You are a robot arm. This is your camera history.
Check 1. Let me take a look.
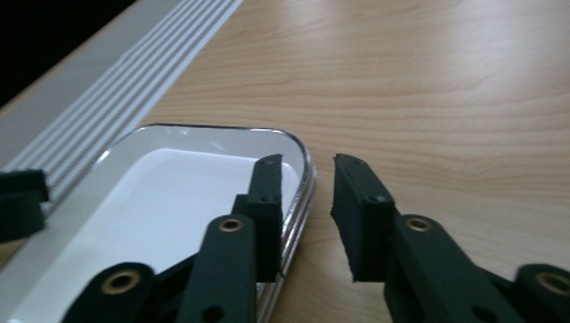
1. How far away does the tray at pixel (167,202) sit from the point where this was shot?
18.4cm
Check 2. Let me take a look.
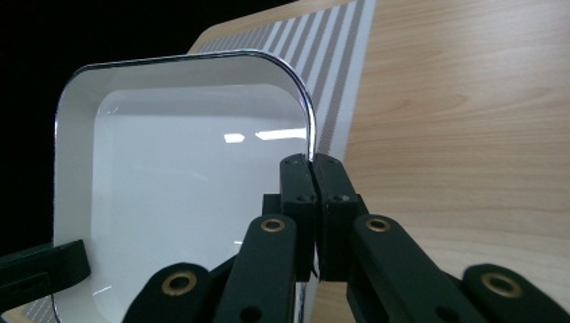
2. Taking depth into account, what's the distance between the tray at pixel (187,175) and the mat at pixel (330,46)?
25.8cm
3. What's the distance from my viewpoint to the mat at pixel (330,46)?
34.7cm
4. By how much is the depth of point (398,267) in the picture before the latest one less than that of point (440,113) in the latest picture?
16.0cm
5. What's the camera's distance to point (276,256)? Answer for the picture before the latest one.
7.8cm
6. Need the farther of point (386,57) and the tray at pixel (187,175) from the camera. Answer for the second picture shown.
point (386,57)
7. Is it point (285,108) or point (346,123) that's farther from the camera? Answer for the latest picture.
point (346,123)
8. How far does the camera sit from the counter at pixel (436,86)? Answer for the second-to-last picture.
18.0cm
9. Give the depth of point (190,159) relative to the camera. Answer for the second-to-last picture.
20.3cm
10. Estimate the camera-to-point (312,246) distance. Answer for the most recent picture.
7.7cm
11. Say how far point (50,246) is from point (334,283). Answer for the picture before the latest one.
16.6cm
